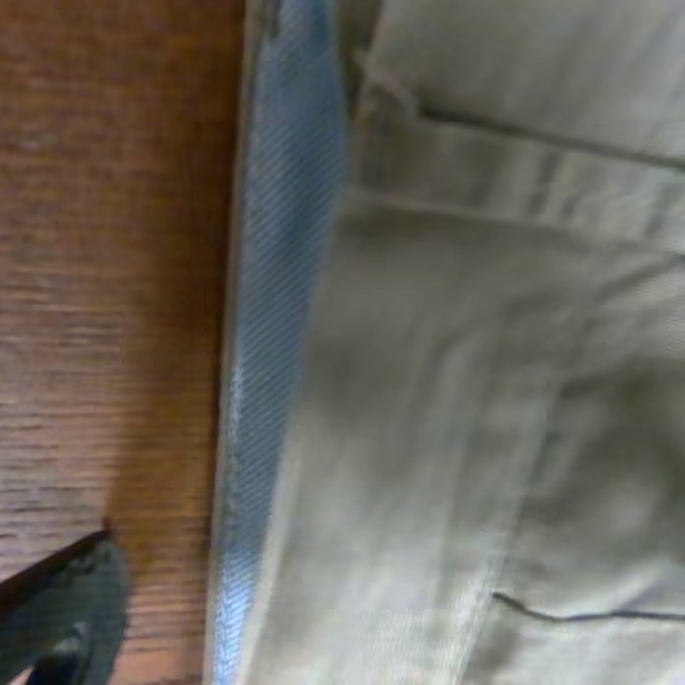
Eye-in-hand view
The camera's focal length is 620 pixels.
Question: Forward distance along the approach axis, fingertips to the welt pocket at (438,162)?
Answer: roughly 2.3 cm

